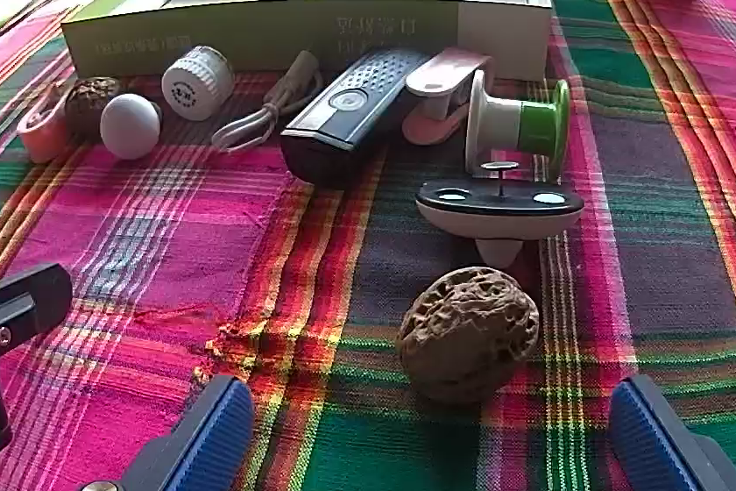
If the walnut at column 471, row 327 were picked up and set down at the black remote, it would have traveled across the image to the left.
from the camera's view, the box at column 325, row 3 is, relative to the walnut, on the left.
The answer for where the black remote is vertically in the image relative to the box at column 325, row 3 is down.
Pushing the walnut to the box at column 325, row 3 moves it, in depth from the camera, farther
